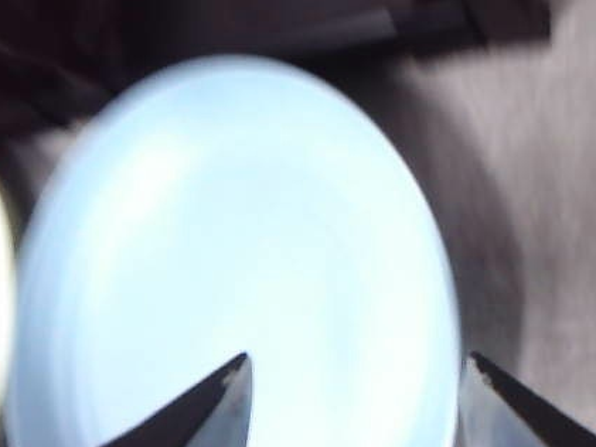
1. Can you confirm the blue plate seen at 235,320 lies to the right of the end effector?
no
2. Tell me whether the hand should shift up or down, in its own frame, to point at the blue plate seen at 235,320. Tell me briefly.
It's down.
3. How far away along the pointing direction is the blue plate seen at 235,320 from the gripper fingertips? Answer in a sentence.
Depth-wise, along the approach, the blue plate seen at 235,320 lies in front of the fingers by 10.5 cm.
